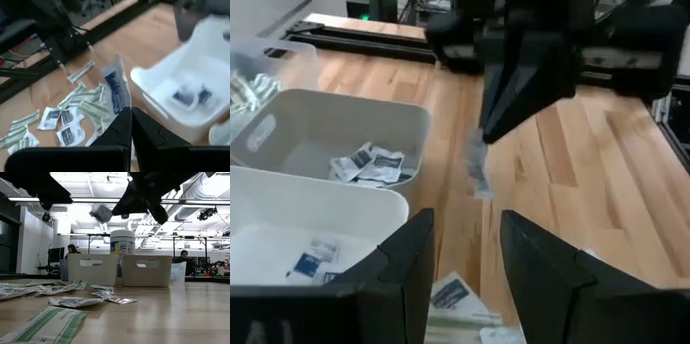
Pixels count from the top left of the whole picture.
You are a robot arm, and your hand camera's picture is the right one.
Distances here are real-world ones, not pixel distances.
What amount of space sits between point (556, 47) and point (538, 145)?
0.301 meters

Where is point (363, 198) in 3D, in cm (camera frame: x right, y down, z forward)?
(-9.1, 2.6, 28.9)

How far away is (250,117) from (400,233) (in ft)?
1.114

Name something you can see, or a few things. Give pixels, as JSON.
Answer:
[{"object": "sachet", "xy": [477, 171]}]

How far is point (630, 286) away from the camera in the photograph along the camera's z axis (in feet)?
0.198

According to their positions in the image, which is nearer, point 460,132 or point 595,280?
point 595,280

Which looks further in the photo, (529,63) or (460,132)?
(460,132)

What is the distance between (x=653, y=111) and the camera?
23.57 inches

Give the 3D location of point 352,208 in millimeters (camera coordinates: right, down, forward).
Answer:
(-106, 36, 298)

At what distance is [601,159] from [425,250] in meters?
0.469

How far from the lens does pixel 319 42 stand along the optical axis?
624 millimetres

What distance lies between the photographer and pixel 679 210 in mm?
427

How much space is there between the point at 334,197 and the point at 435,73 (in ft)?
1.314

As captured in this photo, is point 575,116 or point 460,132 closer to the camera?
point 460,132

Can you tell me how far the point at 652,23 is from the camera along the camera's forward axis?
177mm

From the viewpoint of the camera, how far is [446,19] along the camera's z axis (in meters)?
0.253

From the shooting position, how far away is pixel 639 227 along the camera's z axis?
0.395m

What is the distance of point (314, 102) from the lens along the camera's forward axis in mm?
386
